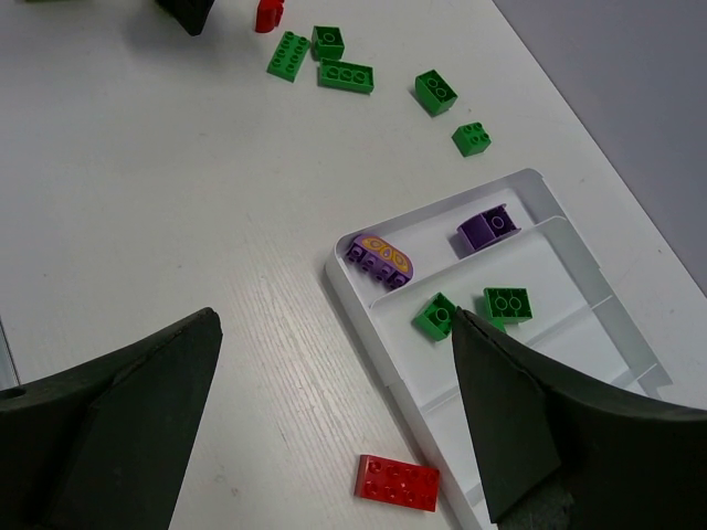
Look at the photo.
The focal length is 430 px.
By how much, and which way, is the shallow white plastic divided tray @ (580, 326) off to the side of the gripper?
25.2 cm right.
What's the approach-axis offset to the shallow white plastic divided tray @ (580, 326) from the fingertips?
16.9 cm.
